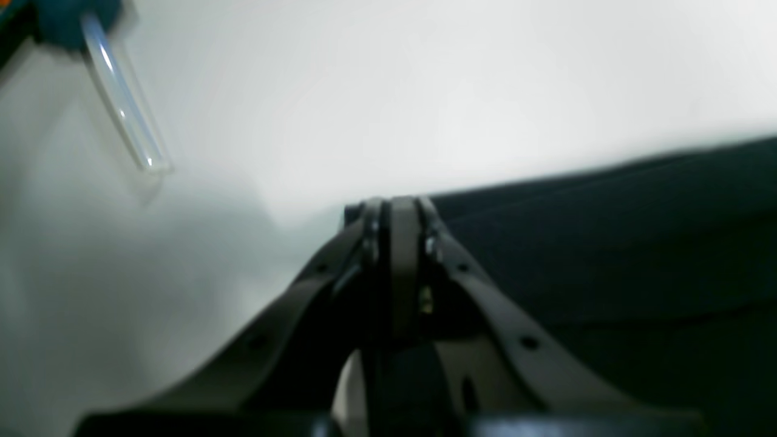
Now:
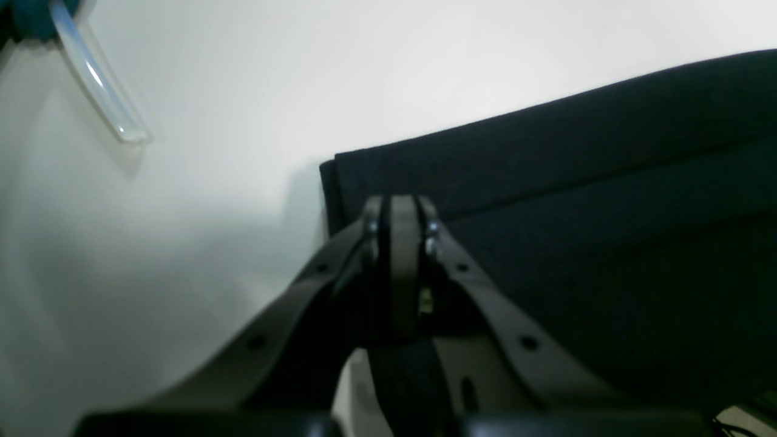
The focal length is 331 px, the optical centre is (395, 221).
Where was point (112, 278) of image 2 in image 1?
[109, 304]
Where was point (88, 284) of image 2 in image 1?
[82, 308]
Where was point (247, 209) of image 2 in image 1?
[261, 247]
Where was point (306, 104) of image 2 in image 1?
[334, 151]
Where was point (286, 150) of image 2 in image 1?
[308, 194]
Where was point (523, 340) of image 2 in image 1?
on the gripper
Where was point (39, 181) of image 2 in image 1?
[45, 194]
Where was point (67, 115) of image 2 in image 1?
[86, 129]
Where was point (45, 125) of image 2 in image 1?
[61, 137]
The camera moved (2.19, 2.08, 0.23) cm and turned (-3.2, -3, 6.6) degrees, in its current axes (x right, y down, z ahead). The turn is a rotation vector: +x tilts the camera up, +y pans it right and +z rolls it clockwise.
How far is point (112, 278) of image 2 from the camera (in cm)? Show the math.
In image 1: (109, 304)
Lens distortion: small
Without the rotation = (109, 304) rotated by (3.2, 3, -6.6) degrees = (151, 311)
Shift in x = 151 - 112 = 39 px
Pixels from centre = 151 - 395 = -244 px
Depth = (focal length · move right - pixels from centre · move ahead) / shift = (331 · 2.19 - (-244) · 0.23) / 39 = (724.89 - (-56.12)) / 39 = 781.01 / 39 = 20.0 cm
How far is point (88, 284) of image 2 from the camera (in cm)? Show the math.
In image 1: (82, 308)
Lens distortion: small
Without the rotation = (82, 308) rotated by (3.2, 3, -6.6) degrees = (128, 317)
Shift in x = 128 - 88 = 40 px
Pixels from centre = 128 - 395 = -267 px
Depth = (focal length · move right - pixels from centre · move ahead) / shift = (331 · 2.19 - (-267) · 0.23) / 40 = (724.89 - (-61.41)) / 40 = 786.3 / 40 = 19.7 cm
